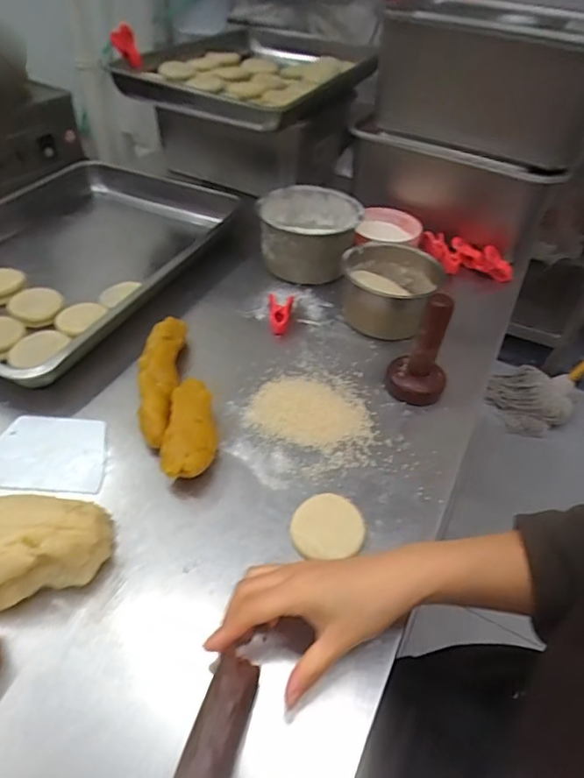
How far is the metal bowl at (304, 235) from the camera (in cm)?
75.1
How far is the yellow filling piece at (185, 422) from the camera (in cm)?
49.9
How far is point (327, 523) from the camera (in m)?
0.441
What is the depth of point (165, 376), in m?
0.535
